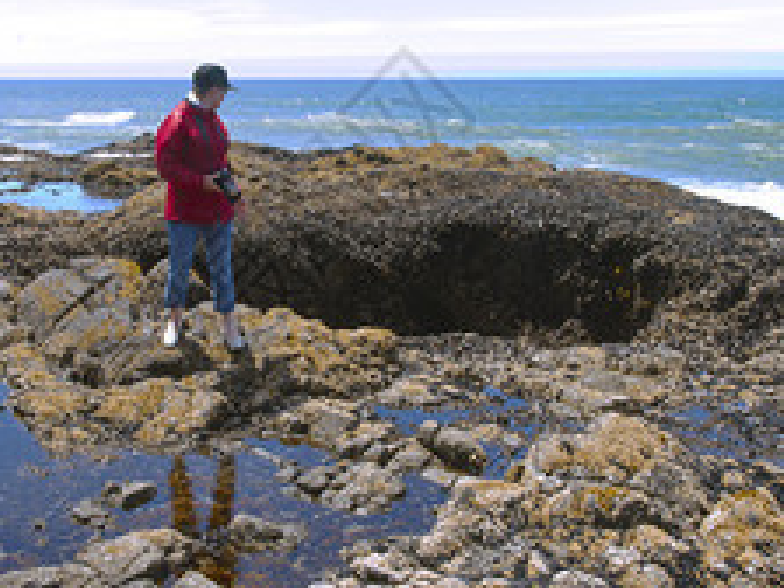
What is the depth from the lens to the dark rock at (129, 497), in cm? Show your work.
Opposite edges: (108, 501), (158, 490)
Actual span across the view ≈ 35.7 cm
Apparent span = √((158 − 108)² + (501 − 490)²) = 51 px
Focal length ≈ 930 px
Depth = focal length × actual span / apparent span = 930 × 35.7 / 51 = 651.0 cm
